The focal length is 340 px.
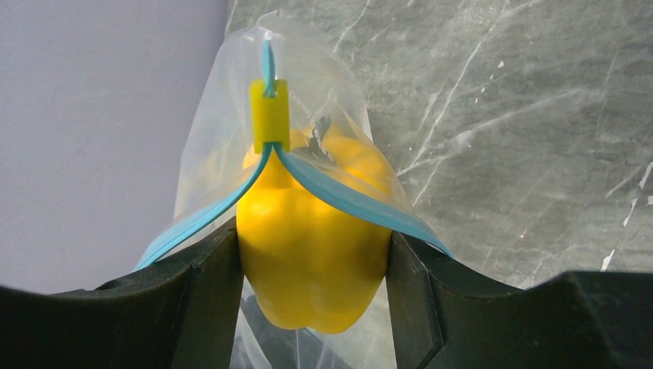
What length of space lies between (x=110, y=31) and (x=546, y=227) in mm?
517

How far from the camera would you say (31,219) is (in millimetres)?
415

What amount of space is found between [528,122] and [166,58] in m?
0.463

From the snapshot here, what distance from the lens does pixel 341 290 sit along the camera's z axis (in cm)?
12.4

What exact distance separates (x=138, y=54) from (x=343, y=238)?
0.465 metres

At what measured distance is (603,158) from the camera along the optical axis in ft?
0.683

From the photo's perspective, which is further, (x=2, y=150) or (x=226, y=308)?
(x=2, y=150)

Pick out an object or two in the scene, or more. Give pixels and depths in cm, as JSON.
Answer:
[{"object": "yellow pepper", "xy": [308, 269], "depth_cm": 11.9}]

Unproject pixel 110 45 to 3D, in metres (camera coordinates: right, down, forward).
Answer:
(-0.282, -0.175, 0.421)

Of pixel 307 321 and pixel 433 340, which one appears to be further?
pixel 307 321

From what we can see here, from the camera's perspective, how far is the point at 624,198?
20.2 centimetres

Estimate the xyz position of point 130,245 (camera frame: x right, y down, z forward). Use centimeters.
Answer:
(-31.4, 9.8, 51.5)

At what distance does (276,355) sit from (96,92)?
399 millimetres

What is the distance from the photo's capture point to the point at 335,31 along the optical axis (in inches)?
13.79

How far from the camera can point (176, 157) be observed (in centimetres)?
52.6

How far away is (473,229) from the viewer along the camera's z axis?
0.869 ft

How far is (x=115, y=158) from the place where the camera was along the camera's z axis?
0.464 meters

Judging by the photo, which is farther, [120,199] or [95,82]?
[120,199]
